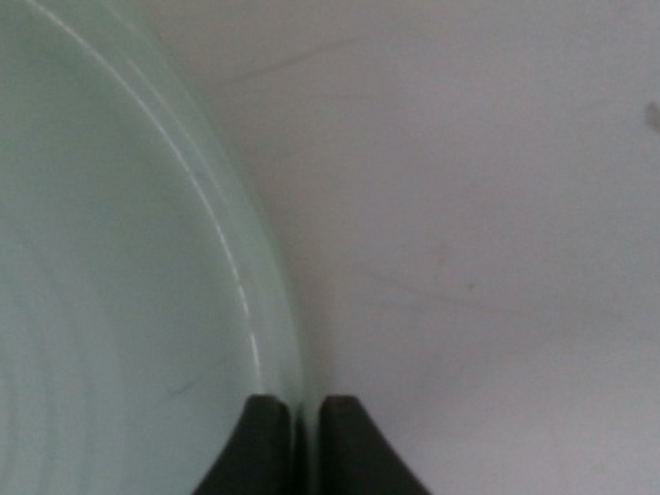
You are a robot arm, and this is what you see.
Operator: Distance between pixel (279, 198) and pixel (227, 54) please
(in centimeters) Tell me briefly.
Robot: Approximately 2.7 cm.
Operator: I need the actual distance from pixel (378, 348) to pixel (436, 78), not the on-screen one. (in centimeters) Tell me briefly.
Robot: About 4.9 cm, straight-line.
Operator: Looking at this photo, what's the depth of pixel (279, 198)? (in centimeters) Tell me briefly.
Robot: Close to 13.7 cm.
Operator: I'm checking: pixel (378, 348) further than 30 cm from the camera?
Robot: No.
